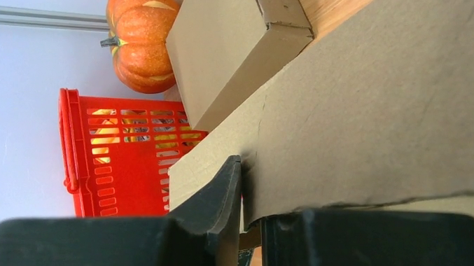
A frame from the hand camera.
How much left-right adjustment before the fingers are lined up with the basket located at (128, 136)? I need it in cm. left 19.5
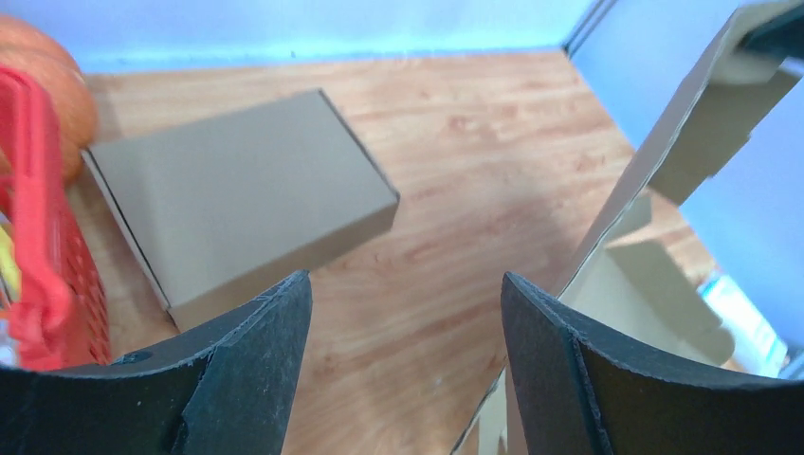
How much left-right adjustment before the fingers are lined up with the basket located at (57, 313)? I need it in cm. left 14.5
